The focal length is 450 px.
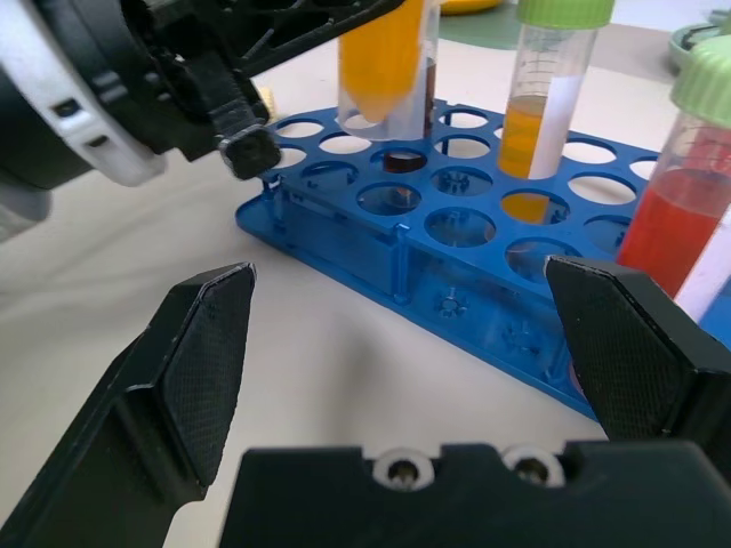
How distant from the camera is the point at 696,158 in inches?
4.20

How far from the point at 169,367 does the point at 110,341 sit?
0.494 feet

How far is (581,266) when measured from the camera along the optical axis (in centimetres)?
9.0

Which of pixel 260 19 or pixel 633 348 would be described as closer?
pixel 633 348

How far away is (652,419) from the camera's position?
67 mm

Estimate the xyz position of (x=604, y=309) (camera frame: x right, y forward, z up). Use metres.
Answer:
(0.044, 0.081, -0.007)

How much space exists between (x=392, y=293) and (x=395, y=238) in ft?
0.097

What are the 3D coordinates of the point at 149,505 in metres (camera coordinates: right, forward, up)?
(-0.030, 0.063, -0.033)

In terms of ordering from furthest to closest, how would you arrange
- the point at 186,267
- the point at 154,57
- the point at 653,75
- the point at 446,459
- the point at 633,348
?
the point at 653,75 → the point at 186,267 → the point at 154,57 → the point at 633,348 → the point at 446,459

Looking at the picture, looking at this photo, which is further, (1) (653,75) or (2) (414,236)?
(1) (653,75)

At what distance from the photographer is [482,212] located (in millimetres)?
186

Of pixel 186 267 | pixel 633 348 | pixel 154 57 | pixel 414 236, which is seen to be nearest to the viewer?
pixel 633 348

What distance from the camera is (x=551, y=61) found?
0.574 ft

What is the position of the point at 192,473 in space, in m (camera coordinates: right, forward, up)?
(-0.026, 0.069, -0.031)

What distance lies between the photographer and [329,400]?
0.545 feet

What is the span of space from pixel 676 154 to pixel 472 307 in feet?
0.309

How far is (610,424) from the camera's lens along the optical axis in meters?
0.079

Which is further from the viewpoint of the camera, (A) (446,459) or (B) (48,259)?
(B) (48,259)

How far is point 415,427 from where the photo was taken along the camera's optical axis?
15.7 cm

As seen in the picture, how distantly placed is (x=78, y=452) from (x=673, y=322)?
0.274 ft

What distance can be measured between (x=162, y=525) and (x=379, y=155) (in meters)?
0.194

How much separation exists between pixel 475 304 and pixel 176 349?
144 millimetres

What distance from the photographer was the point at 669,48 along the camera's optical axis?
438 millimetres
